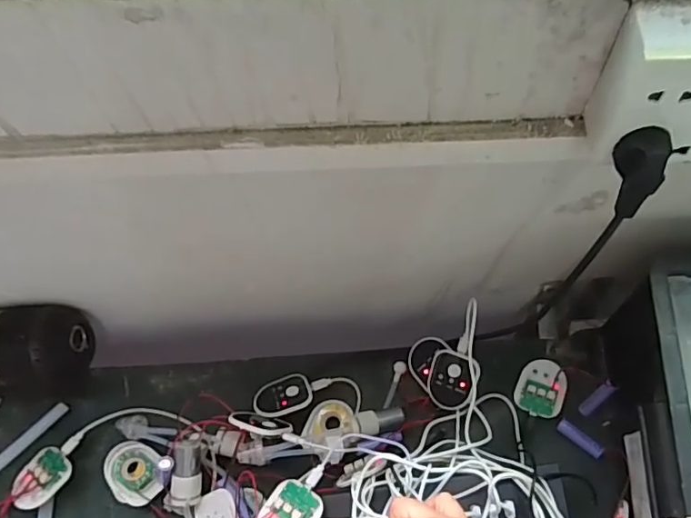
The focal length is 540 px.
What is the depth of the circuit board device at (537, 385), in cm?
56.1
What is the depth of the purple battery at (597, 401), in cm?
54.6
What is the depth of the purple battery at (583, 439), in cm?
54.9
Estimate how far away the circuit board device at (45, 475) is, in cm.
53.6
